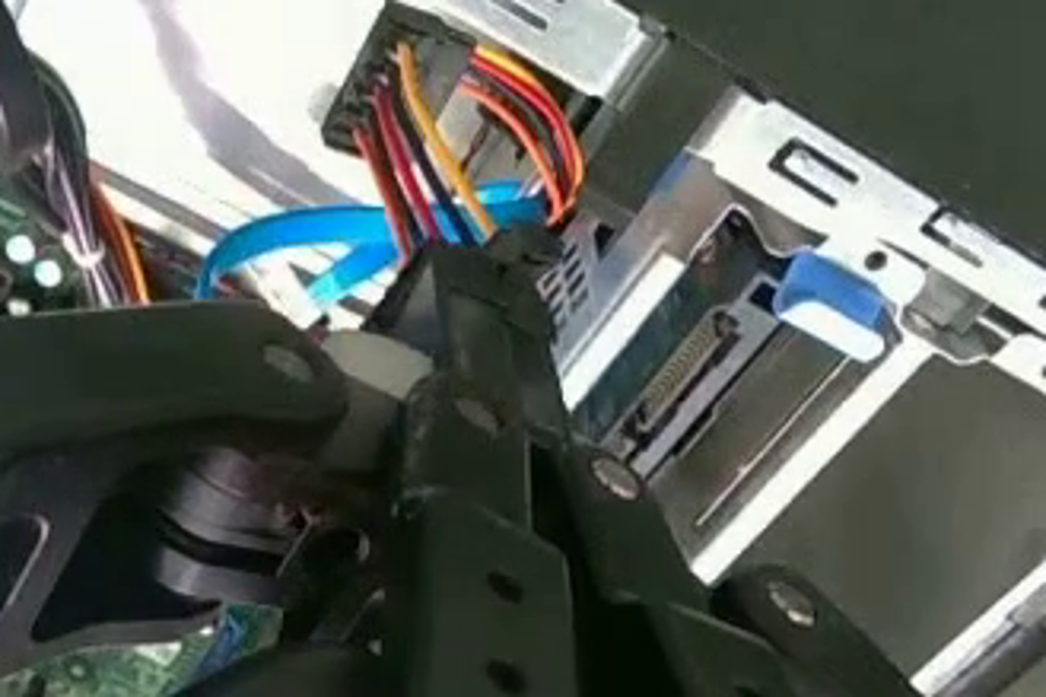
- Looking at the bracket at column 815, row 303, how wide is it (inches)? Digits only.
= 0.5
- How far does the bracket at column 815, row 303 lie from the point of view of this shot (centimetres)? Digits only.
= 18.3
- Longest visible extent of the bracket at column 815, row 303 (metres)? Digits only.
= 0.020
